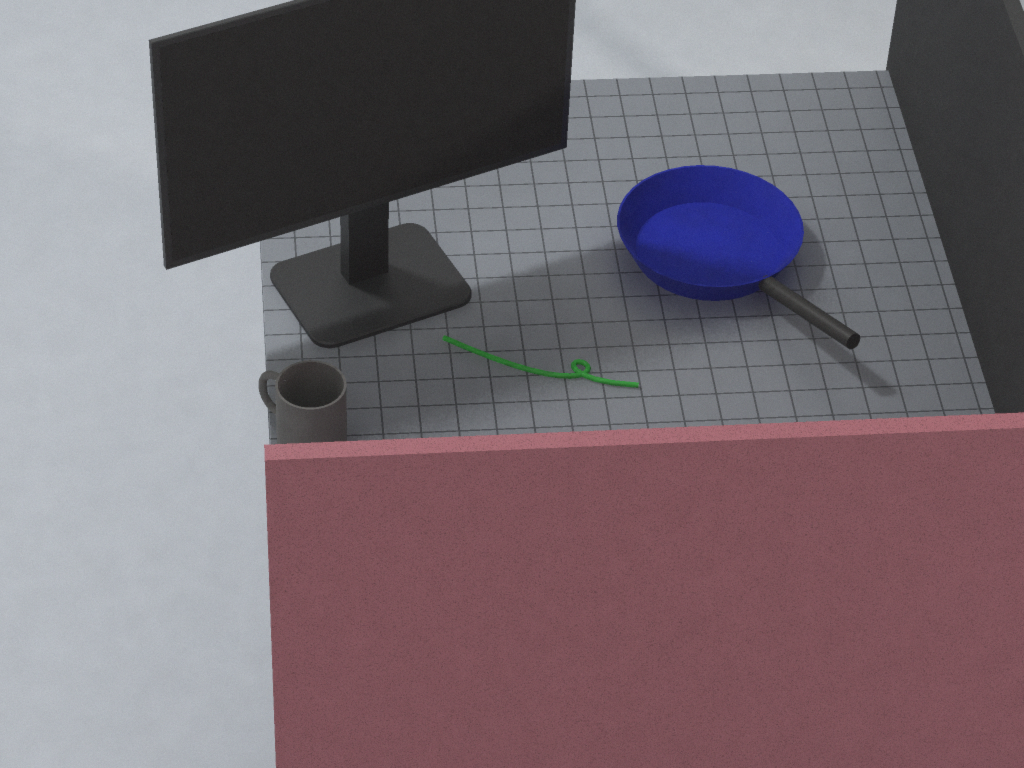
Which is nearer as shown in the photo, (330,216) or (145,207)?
(330,216)

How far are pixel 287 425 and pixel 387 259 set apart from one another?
34.8cm

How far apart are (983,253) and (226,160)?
93.4cm

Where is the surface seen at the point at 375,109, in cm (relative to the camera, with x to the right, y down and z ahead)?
(-16.3, -32.8, 337.1)

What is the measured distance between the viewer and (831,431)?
102.70 inches

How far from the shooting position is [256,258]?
4.776m

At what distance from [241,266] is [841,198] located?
136.3 cm

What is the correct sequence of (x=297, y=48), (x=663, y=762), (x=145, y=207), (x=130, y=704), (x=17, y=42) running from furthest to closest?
(x=17, y=42)
(x=145, y=207)
(x=130, y=704)
(x=297, y=48)
(x=663, y=762)

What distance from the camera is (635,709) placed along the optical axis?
285.3 cm

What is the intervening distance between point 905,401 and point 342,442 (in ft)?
3.561

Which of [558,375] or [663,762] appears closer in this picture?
[663,762]

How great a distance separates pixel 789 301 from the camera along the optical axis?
3.505 m

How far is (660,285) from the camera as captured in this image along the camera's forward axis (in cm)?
358.5

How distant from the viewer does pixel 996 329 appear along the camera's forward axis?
3.423 m

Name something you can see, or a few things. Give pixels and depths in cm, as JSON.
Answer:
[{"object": "monitor", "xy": [351, 139], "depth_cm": 338.4}, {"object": "mug", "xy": [307, 402], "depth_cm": 337.3}]

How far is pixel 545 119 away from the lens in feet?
11.549

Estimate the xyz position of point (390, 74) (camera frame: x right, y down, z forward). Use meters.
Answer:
(-0.144, -0.367, 3.346)

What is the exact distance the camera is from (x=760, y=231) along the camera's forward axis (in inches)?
144.49
